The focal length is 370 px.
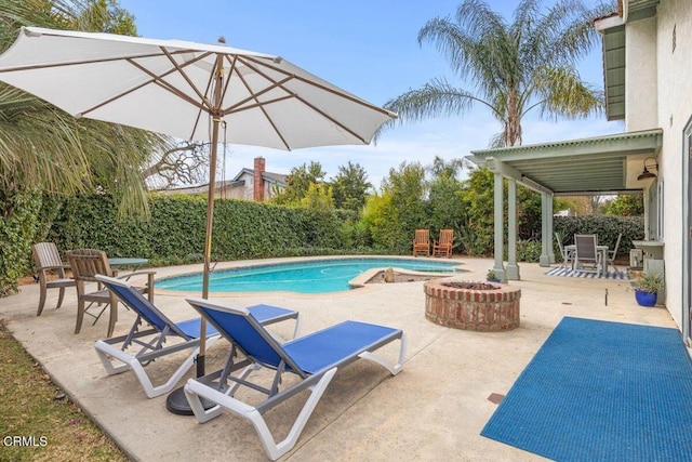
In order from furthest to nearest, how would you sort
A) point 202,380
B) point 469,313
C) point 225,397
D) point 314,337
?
point 469,313
point 314,337
point 202,380
point 225,397

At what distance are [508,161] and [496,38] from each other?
7.10 m

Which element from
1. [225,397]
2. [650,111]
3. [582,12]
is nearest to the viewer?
[225,397]

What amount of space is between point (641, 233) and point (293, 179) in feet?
70.7

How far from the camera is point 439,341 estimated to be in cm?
432

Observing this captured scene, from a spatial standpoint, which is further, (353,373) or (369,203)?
(369,203)

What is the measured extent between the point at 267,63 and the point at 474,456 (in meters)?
2.80

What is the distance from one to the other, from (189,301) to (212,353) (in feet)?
5.53

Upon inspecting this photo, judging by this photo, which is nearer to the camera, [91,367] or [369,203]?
[91,367]

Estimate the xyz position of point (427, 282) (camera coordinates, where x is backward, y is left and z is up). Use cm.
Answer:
(-549, -120, -76)

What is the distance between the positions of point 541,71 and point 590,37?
1952 mm

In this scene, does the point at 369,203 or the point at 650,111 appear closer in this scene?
the point at 650,111

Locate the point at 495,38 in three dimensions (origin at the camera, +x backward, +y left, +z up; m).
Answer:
(-13.27, -5.31, 6.83)

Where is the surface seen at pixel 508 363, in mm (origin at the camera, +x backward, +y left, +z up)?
(-3664, -1593, -1291)

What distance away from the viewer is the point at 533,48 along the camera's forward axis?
43.1 ft

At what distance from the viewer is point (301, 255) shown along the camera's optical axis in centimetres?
1645

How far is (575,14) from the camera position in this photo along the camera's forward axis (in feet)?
42.0

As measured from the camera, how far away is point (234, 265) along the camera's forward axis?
1284 cm

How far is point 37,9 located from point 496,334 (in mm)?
5724

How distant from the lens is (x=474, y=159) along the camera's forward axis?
911cm

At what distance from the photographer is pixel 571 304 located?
6.50m

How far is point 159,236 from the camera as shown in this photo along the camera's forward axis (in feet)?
40.6

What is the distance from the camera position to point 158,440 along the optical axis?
231 cm
